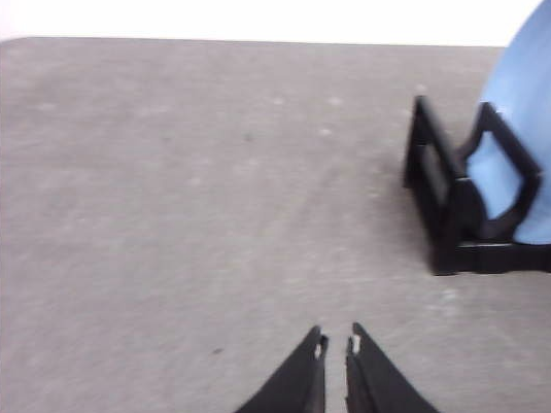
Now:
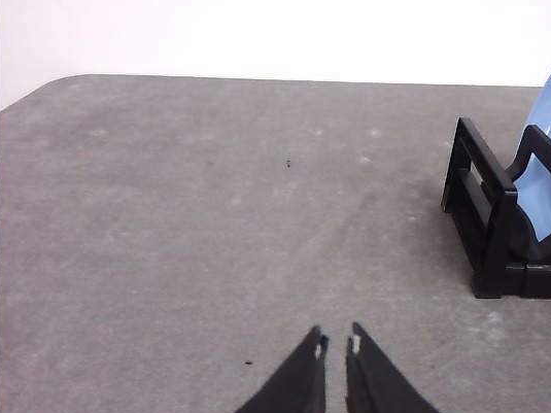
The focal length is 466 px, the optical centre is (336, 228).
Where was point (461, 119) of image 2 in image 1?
[419, 99]
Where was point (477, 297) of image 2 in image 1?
[434, 274]
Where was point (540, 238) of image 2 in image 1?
[492, 215]
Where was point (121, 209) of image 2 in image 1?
[76, 193]
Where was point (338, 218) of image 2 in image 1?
[300, 197]
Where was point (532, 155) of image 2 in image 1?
[485, 132]
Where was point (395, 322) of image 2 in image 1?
[358, 303]
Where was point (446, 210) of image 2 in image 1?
[405, 185]
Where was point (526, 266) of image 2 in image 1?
[479, 244]
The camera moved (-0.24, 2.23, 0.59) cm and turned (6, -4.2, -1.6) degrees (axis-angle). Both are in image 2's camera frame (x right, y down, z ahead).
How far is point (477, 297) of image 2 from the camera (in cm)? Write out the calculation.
Match in image 1: (434, 274)
Lens distortion: small
Without the rotation = (434, 274) rotated by (-6, 4.2, 1.6) degrees = (470, 329)
Shift in y = 329 − 297 = 32 px
Pixels from centre = 329 − 228 = 101 px
Depth = (focal length × move down − pixels from centre × move ahead) / shift = (466 × 2.23 − 101 × 0.59) / 32 = (1039.18 − 59.59) / 32 = 979.59 / 32 = 30.6 cm
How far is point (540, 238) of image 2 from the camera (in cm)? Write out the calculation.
Match in image 1: (492, 215)
Lens distortion: small
Without the rotation = (492, 215) rotated by (-6, 4.2, 1.6) degrees = (531, 269)
Shift in y = 269 − 238 = 31 px
Pixels from centre = 269 − 228 = 41 px
Depth = (focal length × move down − pixels from centre × move ahead) / shift = (466 × 2.23 − 41 × 0.59) / 31 = (1039.18 − 24.19) / 31 = 1014.99 / 31 = 32.7 cm
